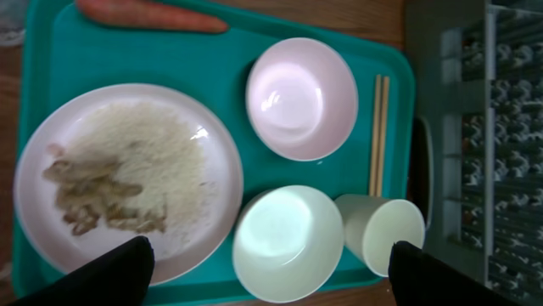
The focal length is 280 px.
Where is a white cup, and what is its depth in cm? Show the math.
Pixel: (383, 221)
Edges: (349, 248), (405, 200)
Apparent size = √((405 − 349)² + (248 − 200)²) = 74 px
Physical size ≈ 7.5 cm
Distance = focal length × physical size ÷ apparent size = 280 × 7.5 ÷ 74 = 28.4 cm
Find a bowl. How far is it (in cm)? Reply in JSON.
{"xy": [302, 93], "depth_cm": 31.2}
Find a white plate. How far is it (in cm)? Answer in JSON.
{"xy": [69, 251], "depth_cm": 23.9}
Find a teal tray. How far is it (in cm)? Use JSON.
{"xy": [83, 56], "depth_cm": 24.5}
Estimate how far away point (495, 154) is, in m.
0.429
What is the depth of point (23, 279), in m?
0.232
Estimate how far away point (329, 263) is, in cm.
29.6
